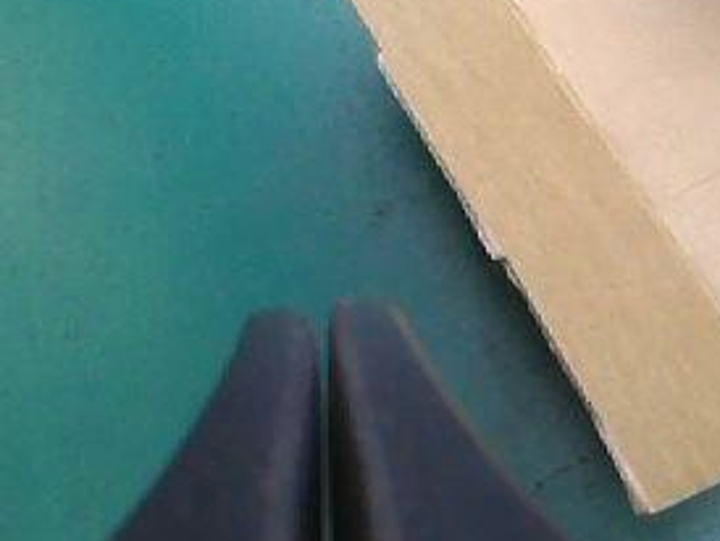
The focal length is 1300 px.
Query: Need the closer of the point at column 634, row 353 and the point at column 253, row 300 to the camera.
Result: the point at column 634, row 353
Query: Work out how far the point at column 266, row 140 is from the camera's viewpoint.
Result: approximately 0.406 meters
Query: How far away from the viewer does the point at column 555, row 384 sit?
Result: approximately 0.374 meters
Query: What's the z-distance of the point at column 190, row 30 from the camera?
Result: approximately 0.419 meters
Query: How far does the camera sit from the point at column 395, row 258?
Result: approximately 0.390 meters
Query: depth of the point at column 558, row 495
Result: approximately 0.368 meters
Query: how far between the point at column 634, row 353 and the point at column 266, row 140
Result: approximately 0.141 meters
